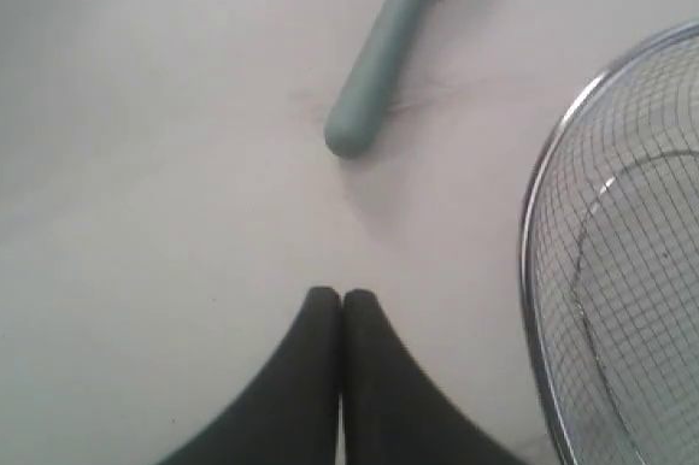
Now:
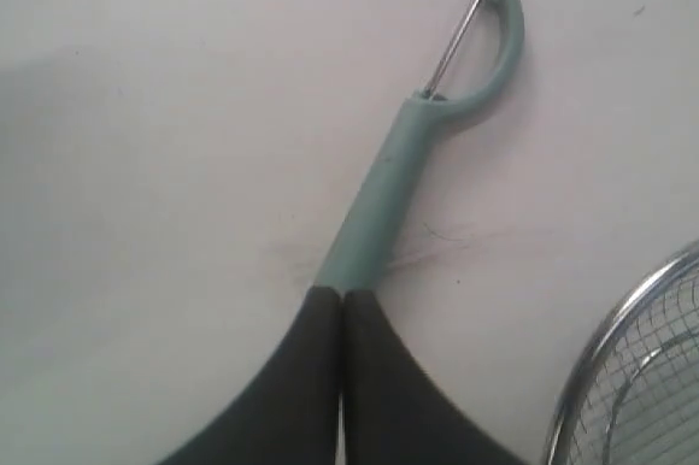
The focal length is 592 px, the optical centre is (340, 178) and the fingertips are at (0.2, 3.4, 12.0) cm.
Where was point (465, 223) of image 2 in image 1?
[458, 72]
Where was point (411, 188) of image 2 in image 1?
[410, 38]
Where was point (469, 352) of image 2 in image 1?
[460, 182]
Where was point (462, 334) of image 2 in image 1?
[454, 167]
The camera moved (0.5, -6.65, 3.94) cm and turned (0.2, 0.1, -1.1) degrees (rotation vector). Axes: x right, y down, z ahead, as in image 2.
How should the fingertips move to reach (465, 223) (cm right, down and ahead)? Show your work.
Match in image 1: (458, 72)
Lens distortion: small
Corrected for the turn = (458, 72) rotated by (-0.2, -0.1, 1.1) degrees = (459, 76)
Disparity in y = 76 - 223 = -147 px
Pixels from centre = 76 - 178 = -102 px
Depth = (focal length * move down - pixels from centre * move ahead) / disparity = (592 * (-6.65) - (-102) * 3.94) / (-147) = (-3936.8 - (-401.88)) / (-147) = -3534.92 / (-147) = 24.0 cm
Right of the camera = (x - centre x) * depth / focal length = (465 - 340) * 24.0 / 592 = 5.1 cm
Down from the camera = (y - centre y) * depth / focal length = (223 - 178) * 24.0 / 592 = 1.8 cm
From the fingertips = (right, down, depth) - fingertips = (5.1, 1.8, 24.0) - (0.2, 3.4, 12.0) = (4.9, -1.6, 12.0) cm
Between the fingers? no
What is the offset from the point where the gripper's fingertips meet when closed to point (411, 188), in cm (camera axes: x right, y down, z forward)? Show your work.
Match in image 1: (410, 38)
Lens distortion: small
Corrected for the turn = (410, 38) rotated by (-0.2, -0.1, 1.1) degrees = (412, 42)
Disparity in y = 42 - 188 = -146 px
Pixels from centre = 42 - 178 = -136 px
Depth = (focal length * move down - pixels from centre * move ahead) / disparity = (592 * (-6.65) - (-136) * 3.94) / (-146) = (-3936.8 - (-535.84)) / (-146) = -3400.96 / (-146) = 23.3 cm
Right of the camera = (x - centre x) * depth / focal length = (411 - 340) * 23.3 / 592 = 2.8 cm
Down from the camera = (y - centre y) * depth / focal length = (188 - 178) * 23.3 / 592 = 0.4 cm
From the fingertips = (right, down, depth) - fingertips = (2.8, 0.4, 23.3) - (0.2, 3.4, 12.0) = (2.6, -3.0, 11.3) cm
Between the fingers? no
